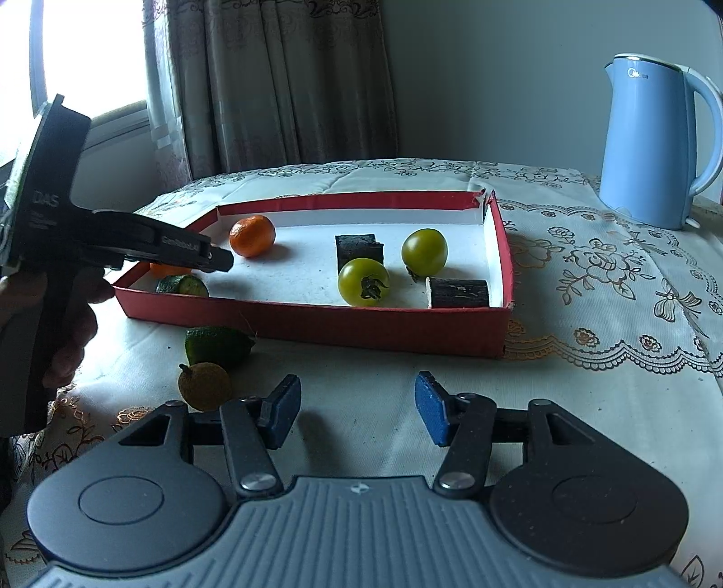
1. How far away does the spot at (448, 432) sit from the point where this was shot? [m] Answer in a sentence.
Along the camera's viewing axis, the spot at (448, 432) is 0.091 m out.
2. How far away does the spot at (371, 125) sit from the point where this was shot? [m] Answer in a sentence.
Along the camera's viewing axis, the spot at (371, 125) is 1.221 m out.
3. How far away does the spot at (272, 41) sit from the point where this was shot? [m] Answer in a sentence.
Along the camera's viewing axis, the spot at (272, 41) is 0.771 m out.
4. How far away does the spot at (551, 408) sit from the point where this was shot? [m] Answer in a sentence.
Along the camera's viewing axis, the spot at (551, 408) is 0.080 m out.
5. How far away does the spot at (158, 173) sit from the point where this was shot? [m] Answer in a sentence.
Along the camera's viewing axis, the spot at (158, 173) is 0.854 m out.
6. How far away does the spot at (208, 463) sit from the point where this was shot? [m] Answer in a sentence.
Along the camera's viewing axis, the spot at (208, 463) is 0.130 m out.
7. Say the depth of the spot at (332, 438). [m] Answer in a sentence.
The range from the camera to the spot at (332, 438) is 0.150 m.
